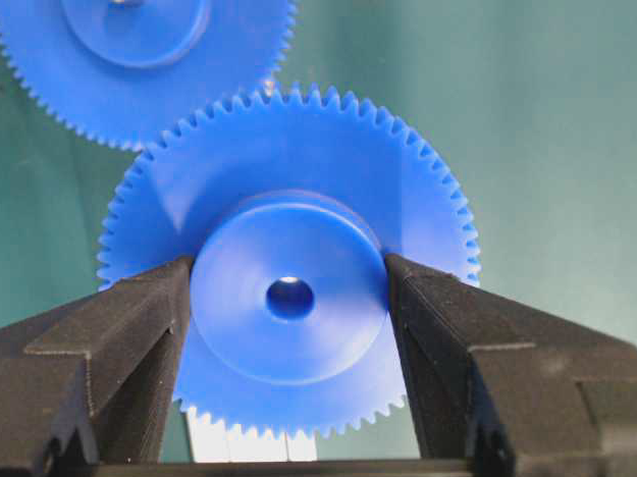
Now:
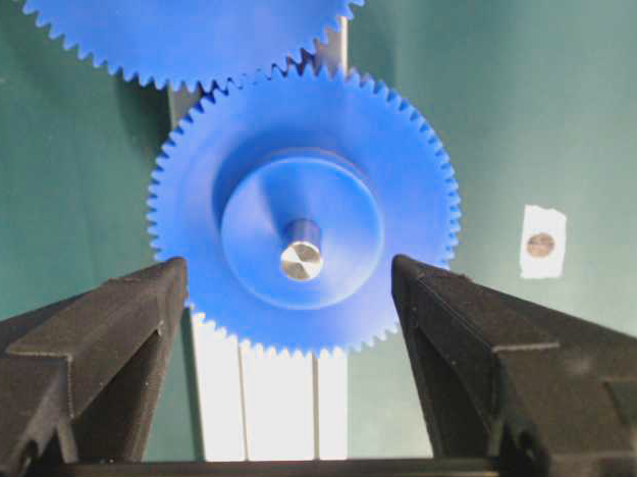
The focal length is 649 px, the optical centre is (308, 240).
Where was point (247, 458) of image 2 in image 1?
[229, 461]
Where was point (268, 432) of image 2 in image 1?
[245, 436]
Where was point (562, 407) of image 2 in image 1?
on the gripper
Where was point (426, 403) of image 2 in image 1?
on the gripper
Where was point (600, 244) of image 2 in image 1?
[505, 257]
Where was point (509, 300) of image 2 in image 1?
on the gripper
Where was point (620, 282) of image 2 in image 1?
[528, 289]
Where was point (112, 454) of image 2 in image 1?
on the gripper
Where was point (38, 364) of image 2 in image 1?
on the gripper
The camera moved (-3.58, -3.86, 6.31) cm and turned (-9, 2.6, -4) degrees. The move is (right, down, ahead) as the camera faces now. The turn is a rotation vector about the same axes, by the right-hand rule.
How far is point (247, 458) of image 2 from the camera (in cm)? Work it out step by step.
In image 1: (229, 461)
Lens distortion: small
Corrected for the turn = (229, 461) rotated by (9, -2.6, 4) degrees = (191, 347)
Parallax in y = 347 - 458 = -111 px
Pixels from centre = 347 - 240 = 107 px
Depth = (focal length * move down - pixels from centre * move ahead) / parallax = (649 * (-3.86) - 107 * 6.31) / (-111) = (-2505.14 - 675.17) / (-111) = -3180.31 / (-111) = 28.7 cm
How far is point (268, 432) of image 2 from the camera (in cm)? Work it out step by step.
In image 1: (245, 436)
Lens distortion: small
Corrected for the turn = (245, 436) rotated by (9, -2.6, 4) degrees = (208, 324)
Parallax in y = 324 - 432 = -108 px
Pixels from centre = 324 - 240 = 84 px
Depth = (focal length * move down - pixels from centre * move ahead) / parallax = (649 * (-3.86) - 84 * 6.31) / (-108) = (-2505.14 - 530.04) / (-108) = -3035.18 / (-108) = 28.1 cm
